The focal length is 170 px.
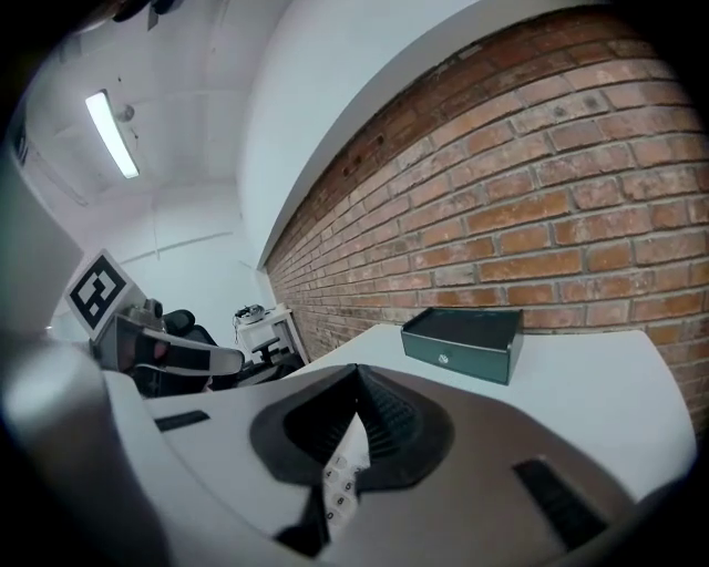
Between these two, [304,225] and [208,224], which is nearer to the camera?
[304,225]

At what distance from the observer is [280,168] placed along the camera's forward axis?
727 mm

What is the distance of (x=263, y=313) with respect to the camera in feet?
5.460

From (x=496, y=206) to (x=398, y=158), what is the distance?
1.004 feet

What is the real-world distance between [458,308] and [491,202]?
0.912ft

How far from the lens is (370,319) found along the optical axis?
0.733 metres

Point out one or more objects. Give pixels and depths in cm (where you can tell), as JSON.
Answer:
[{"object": "box", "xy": [462, 342], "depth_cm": 26.6}, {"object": "keypad", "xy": [345, 464]}]

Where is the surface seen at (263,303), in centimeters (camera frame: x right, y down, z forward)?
(-145.6, 34.1, 239.7)

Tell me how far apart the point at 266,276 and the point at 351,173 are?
2344mm

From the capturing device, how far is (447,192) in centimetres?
35.8

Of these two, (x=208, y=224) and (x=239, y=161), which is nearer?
(x=239, y=161)

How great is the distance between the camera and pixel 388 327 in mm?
619

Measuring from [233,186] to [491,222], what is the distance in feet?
11.601

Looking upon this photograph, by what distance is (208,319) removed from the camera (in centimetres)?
198.0

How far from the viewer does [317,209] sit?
832 mm

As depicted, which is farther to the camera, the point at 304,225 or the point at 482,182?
the point at 304,225

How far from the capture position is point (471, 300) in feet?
1.254

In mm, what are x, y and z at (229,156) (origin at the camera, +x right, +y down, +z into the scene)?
(-1895, -1875, 1790)
